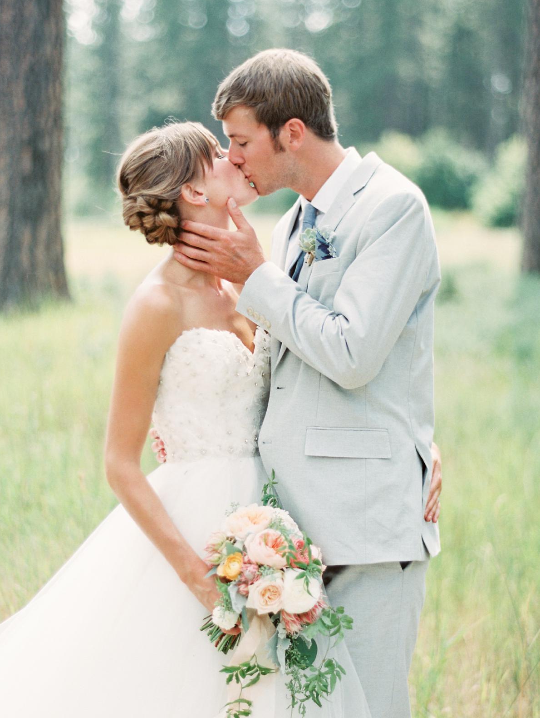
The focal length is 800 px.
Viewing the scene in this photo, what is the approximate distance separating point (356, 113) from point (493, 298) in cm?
3213

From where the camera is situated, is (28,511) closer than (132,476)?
No

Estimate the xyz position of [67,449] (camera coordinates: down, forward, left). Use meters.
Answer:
(0.59, 5.20, 1.31)

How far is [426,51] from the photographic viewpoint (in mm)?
40251

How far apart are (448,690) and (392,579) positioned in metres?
1.42

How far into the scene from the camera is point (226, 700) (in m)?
2.37

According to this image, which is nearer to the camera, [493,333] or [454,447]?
[454,447]

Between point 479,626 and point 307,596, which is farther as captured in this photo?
point 479,626

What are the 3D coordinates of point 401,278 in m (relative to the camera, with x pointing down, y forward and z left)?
(-0.23, 2.31, -0.38)

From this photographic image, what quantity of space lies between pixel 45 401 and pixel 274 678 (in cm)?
394

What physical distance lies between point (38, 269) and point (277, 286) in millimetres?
6340

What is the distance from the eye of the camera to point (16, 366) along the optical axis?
259 inches

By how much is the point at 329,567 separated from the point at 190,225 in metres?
1.16

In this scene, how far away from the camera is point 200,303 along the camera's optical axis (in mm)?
2604

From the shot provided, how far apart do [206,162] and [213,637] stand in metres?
1.48

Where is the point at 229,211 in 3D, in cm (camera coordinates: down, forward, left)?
(-47, 258, 13)

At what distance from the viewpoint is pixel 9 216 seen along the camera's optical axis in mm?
8063

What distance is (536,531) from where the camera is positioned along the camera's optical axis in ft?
14.6

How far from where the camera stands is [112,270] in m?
11.6

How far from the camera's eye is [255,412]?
8.69ft

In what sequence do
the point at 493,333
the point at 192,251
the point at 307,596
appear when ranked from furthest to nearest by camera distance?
the point at 493,333
the point at 192,251
the point at 307,596

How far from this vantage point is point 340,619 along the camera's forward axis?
2198mm

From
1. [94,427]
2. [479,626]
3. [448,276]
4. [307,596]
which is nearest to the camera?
[307,596]
